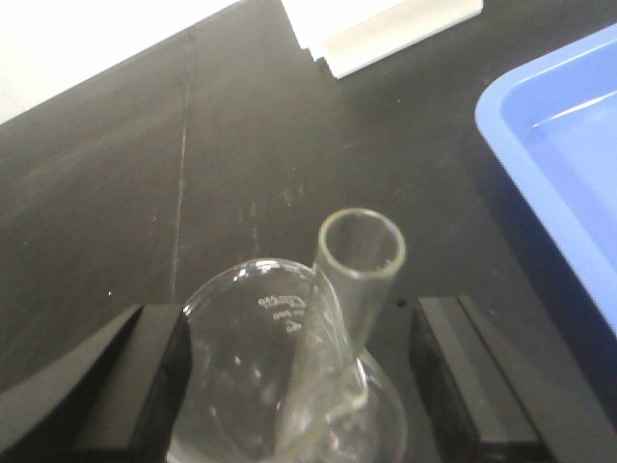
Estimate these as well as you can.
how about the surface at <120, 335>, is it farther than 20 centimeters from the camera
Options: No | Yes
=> No
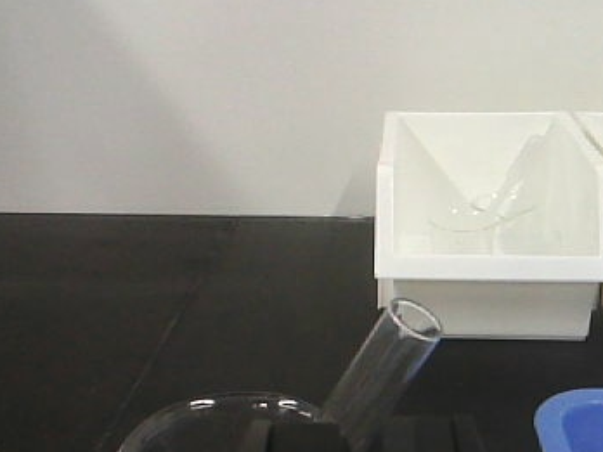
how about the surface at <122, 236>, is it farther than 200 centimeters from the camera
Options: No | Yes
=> No
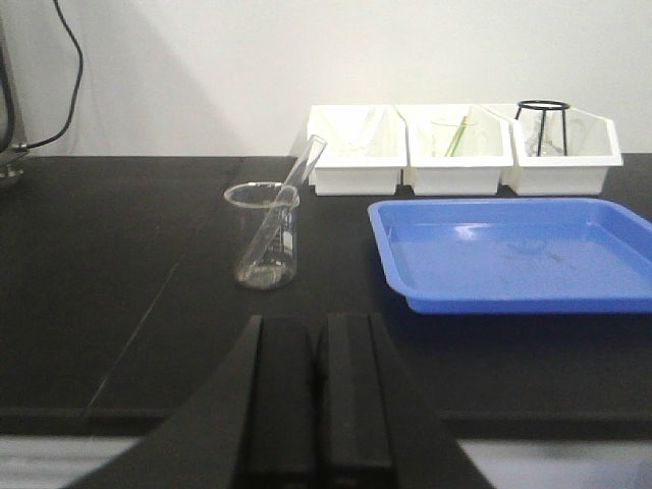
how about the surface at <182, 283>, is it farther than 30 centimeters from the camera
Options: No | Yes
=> Yes
